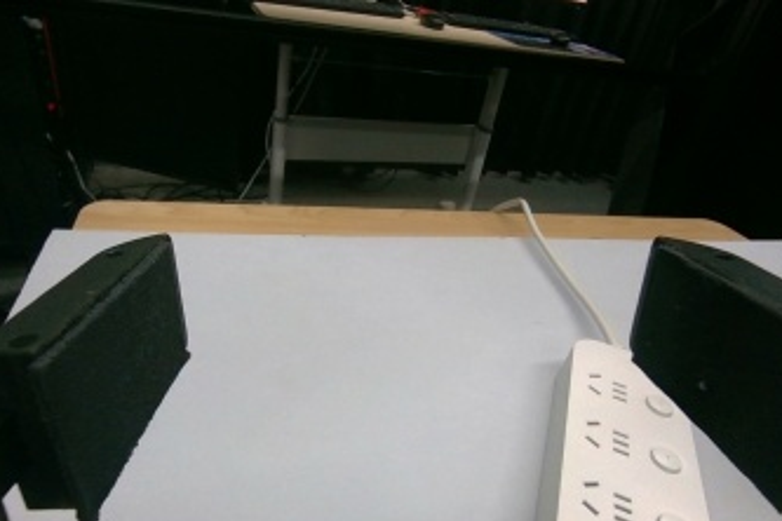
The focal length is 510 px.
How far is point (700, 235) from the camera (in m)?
0.663
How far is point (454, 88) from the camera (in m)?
2.162
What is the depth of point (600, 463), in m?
0.253
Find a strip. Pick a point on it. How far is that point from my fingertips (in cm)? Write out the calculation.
Where the fingertips would meet: at (416, 290), depth ≈ 11.2 cm
Strip: at (625, 468), depth ≈ 25.3 cm
Forward = object depth - fingertip depth = 25.3 - 11.2 = 14.1 cm
Right of the fingertips ≈ 11.7 cm
Down from the fingertips ≈ 9.1 cm
Total distance = sqrt(forward^2 + right^2 + down^2) = sqrt(14.1^2 + 11.7^2 + 9.1^2) = 20.5 cm
